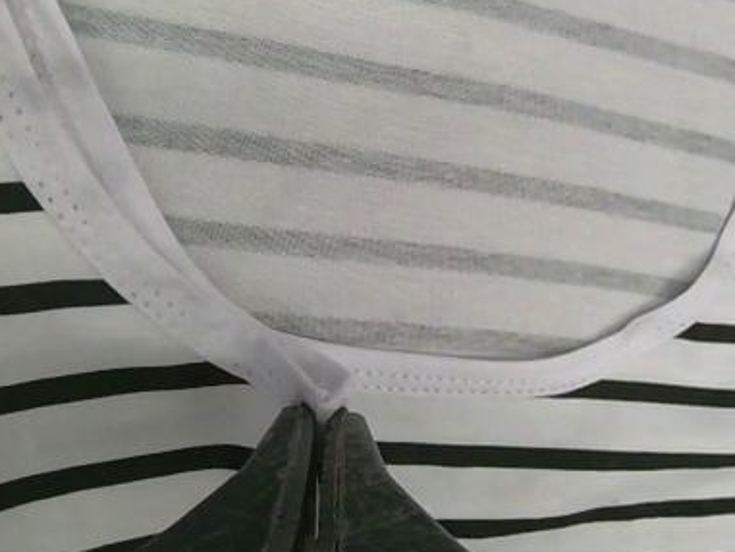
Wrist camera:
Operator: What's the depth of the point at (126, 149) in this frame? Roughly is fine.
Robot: 6 inches or so.
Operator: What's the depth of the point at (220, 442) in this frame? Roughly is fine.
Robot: 5 inches or so.
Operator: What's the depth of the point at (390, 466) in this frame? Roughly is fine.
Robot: 7 inches or so.
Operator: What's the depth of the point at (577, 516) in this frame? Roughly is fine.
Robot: 8 inches or so.
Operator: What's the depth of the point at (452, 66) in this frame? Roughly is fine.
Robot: 7 inches or so.
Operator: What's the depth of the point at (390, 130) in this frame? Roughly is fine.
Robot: 7 inches or so.
